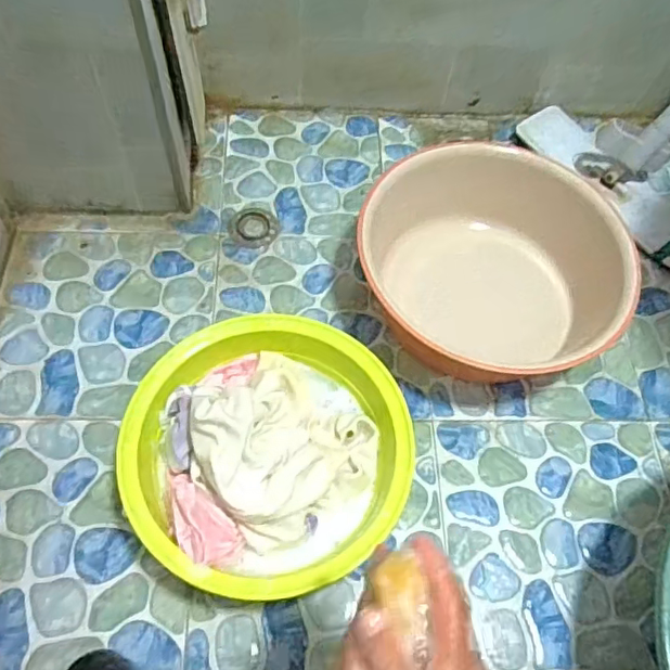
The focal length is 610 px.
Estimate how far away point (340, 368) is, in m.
0.624
